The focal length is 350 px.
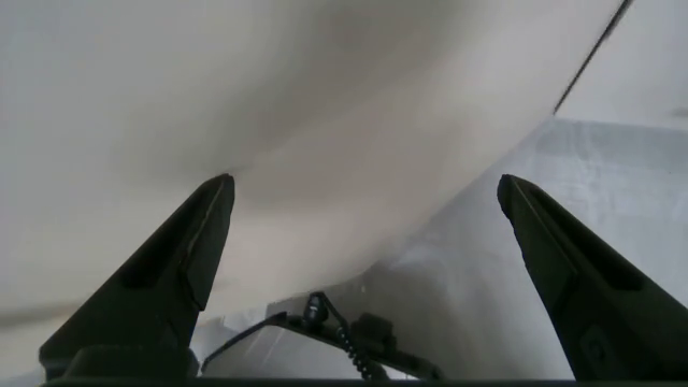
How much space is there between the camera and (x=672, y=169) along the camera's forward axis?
0.568 metres

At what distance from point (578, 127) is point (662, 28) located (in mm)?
328

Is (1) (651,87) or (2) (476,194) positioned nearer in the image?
(1) (651,87)

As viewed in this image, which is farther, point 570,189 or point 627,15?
point 570,189

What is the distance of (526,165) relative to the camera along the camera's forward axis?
0.637 m

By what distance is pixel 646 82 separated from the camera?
407mm

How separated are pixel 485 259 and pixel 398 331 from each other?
213mm

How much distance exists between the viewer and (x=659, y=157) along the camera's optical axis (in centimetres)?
57.6

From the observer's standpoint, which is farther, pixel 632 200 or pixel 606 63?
pixel 632 200

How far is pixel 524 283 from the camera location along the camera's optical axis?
61.0 cm

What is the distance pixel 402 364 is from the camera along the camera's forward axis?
482mm

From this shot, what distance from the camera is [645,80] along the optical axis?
403 mm

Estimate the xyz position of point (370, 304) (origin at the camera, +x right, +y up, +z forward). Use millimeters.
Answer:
(54, -224, 699)

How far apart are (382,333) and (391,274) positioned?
0.167 m

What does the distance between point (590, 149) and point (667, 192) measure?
0.417 feet

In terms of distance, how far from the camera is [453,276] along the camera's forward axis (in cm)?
65.0

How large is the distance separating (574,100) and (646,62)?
111 mm

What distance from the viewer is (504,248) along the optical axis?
2.056 feet

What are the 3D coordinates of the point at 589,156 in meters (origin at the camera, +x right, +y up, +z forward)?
(0.427, 0.062, 0.607)

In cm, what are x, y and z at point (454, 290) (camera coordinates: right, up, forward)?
(20.4, -18.2, 64.6)

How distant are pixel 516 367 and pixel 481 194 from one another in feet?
0.995
